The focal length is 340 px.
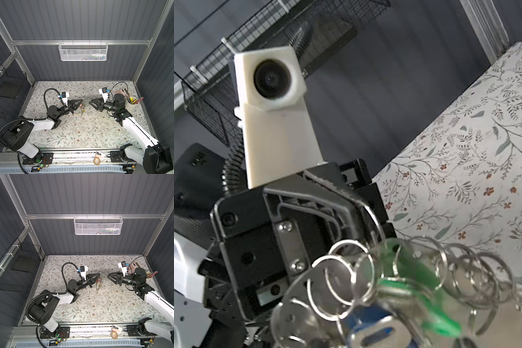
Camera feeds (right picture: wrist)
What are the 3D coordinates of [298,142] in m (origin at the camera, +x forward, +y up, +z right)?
(0.213, 0.019, -0.029)

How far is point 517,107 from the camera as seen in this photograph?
1.897 ft

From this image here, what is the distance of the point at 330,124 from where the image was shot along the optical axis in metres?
0.77

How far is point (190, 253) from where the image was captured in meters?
0.32

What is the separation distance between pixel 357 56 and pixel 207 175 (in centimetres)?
54.7

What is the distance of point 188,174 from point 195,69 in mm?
455

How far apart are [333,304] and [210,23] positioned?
2.133 feet

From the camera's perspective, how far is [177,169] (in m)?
0.26

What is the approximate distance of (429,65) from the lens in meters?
0.79

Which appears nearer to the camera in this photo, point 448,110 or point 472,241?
point 472,241

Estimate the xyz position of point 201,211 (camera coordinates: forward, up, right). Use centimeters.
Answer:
(27.0, -2.6, -10.8)

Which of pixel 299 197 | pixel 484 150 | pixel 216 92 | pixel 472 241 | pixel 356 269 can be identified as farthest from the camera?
pixel 216 92

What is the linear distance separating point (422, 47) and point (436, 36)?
0.148 feet

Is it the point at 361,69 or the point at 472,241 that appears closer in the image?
the point at 472,241

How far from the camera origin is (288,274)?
7.47 inches

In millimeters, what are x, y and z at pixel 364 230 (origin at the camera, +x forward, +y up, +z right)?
(141, -22, 7)

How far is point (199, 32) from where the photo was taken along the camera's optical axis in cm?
65.5

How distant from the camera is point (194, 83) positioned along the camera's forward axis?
665mm

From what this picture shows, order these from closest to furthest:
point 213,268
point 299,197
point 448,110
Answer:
point 299,197
point 213,268
point 448,110

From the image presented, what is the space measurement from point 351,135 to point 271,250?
0.61 metres

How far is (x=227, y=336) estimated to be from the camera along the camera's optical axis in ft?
1.59

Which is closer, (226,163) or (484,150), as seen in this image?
(226,163)

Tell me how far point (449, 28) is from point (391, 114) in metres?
0.24
